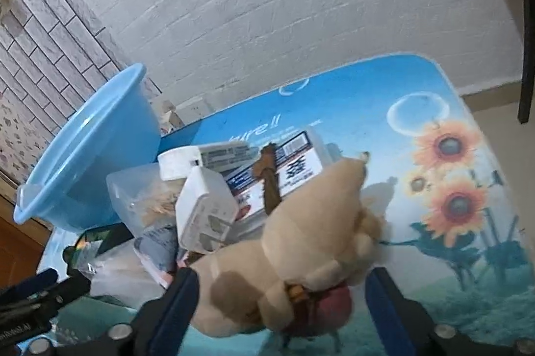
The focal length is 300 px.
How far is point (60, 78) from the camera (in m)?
0.744
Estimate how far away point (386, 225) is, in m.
0.159
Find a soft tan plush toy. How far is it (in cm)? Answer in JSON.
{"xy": [319, 238], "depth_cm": 12.6}
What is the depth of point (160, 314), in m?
0.078
